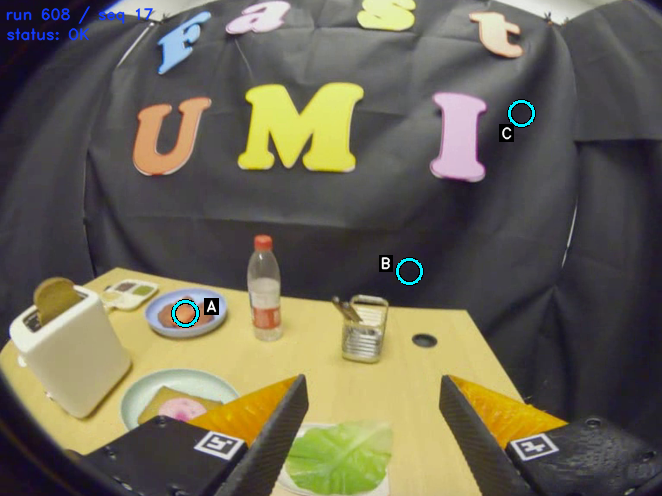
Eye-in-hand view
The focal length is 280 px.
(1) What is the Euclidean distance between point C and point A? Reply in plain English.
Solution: Somewhere around 110.4cm.
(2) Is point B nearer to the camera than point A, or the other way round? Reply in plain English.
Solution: Point A, by the look of it.
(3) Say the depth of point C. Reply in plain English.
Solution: About 60.3cm from the camera.
